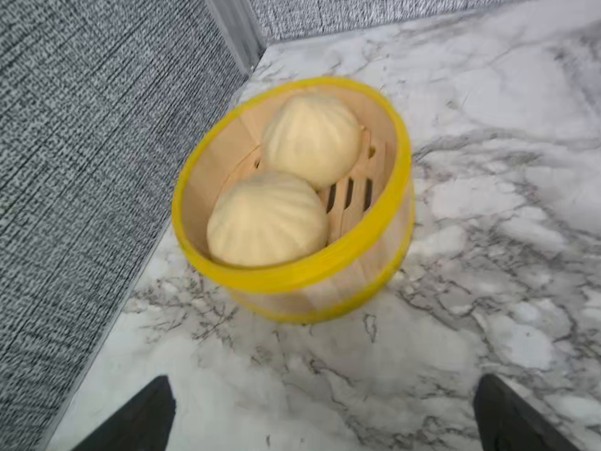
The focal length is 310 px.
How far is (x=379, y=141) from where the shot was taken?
8.17 inches

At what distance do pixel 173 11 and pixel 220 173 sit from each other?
0.250m

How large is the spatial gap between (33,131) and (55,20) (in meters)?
0.092

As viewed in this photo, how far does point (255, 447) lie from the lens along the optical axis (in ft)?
0.574

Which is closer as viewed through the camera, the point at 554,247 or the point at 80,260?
the point at 554,247

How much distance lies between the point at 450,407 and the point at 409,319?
4.5 cm

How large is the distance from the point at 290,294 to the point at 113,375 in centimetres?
15.9

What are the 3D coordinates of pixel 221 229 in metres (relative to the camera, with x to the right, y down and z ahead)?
(-0.044, 0.002, 0.176)

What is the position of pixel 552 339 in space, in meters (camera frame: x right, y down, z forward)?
(0.130, 0.055, 0.153)

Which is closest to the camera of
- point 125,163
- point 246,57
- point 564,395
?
point 564,395

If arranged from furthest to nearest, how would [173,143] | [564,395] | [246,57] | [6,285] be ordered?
[246,57] → [173,143] → [6,285] → [564,395]

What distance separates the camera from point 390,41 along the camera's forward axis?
330 millimetres

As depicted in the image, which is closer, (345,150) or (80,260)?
(345,150)

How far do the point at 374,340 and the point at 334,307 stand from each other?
2.9cm

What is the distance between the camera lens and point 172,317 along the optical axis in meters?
0.238

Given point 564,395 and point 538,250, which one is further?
point 538,250

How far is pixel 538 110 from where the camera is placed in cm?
22.4

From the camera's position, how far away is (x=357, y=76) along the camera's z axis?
319mm

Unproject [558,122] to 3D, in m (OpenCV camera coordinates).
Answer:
(0.189, -0.071, 0.213)

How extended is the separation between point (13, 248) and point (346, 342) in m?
0.272

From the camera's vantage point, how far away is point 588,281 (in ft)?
0.524

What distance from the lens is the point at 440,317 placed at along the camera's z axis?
0.176 m

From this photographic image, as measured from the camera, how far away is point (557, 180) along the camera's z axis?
0.192 m
